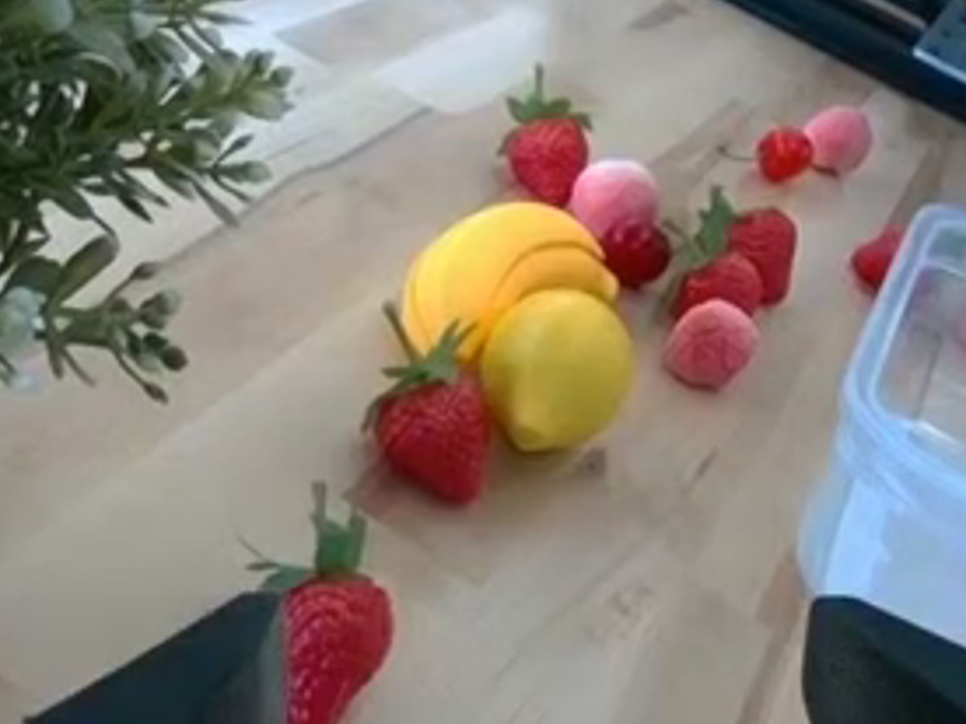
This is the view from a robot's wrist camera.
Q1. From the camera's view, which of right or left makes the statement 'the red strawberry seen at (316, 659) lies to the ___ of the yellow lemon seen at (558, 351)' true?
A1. left

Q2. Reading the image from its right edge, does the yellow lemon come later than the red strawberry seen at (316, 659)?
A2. no

